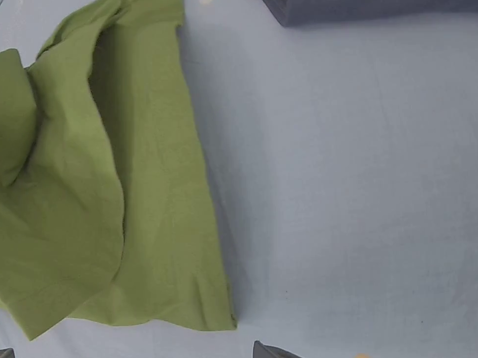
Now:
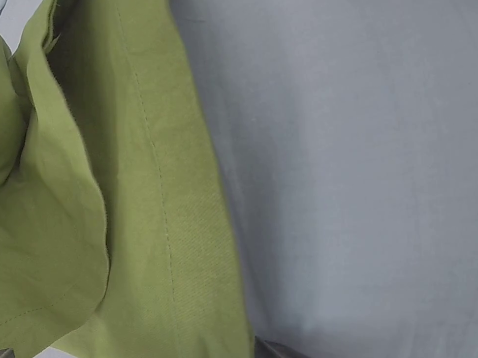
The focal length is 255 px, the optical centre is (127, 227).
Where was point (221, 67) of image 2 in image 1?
[209, 98]
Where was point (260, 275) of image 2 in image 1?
[238, 231]
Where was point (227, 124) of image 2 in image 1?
[213, 136]
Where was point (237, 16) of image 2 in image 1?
[221, 62]
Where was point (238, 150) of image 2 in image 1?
[220, 153]
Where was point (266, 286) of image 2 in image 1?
[243, 238]
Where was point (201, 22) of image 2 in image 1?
[195, 63]
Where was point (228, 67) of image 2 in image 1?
[214, 98]
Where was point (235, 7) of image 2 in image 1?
[219, 54]
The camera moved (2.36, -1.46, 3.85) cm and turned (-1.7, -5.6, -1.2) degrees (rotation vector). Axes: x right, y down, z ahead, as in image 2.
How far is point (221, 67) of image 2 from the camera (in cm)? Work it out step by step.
Match in image 1: (209, 98)
Lens distortion: too large to triangulate
Depth by eye ≈ 7.9 cm
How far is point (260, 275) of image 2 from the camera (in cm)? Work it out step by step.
Match in image 1: (238, 231)
Lens distortion: too large to triangulate
Depth by eye ≈ 7.2 cm
